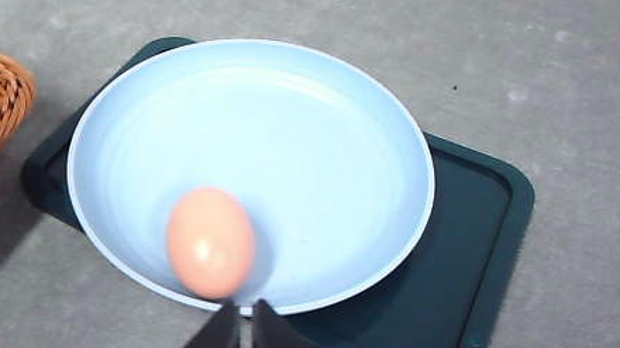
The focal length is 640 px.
Estimate the pinkish-brown egg @ (210, 241)'s real width, not how big it looks in the image. No need to be exact. Don't use digits. Answer: Four centimetres.
What is the direct line distance between the light blue plate @ (344, 140) and the pinkish-brown egg @ (210, 241)? No need to be exact. Don't use digits. Answer: Thirteen centimetres.
What's the distance to the pinkish-brown egg @ (210, 241) from the camera position? No need to be exact. Don't use digits. Answer: Thirty centimetres.
What distance is the light blue plate @ (344, 140) from the camera at? No need to be exact. Don't use digits. Answer: Thirty-nine centimetres.
What's the distance to the black tray @ (457, 295) from the camera position? No need to be exact. Don't use digits. Answer: Thirty-three centimetres.
